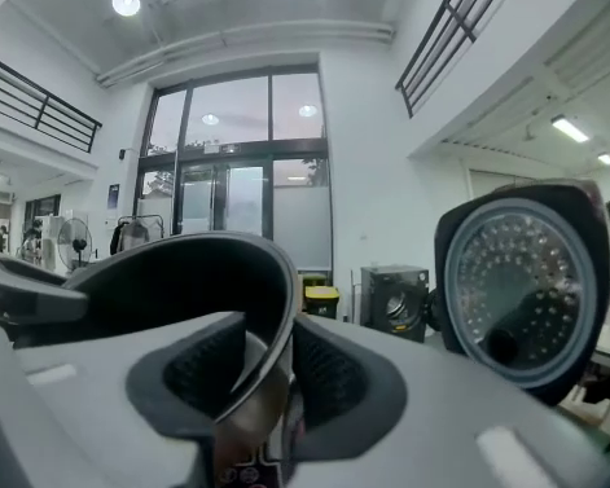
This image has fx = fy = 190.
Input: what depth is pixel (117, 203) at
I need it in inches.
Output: 93.4 inches, roughly.
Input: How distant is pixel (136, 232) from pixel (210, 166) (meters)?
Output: That's roughly 1.623 meters.
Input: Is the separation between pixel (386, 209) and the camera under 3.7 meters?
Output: Yes.
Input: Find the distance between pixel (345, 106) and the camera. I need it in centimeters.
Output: The depth is 260.8 centimeters.
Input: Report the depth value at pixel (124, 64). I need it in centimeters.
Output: 183.7 centimeters or so.
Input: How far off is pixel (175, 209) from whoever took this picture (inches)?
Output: It's 107.2 inches away.
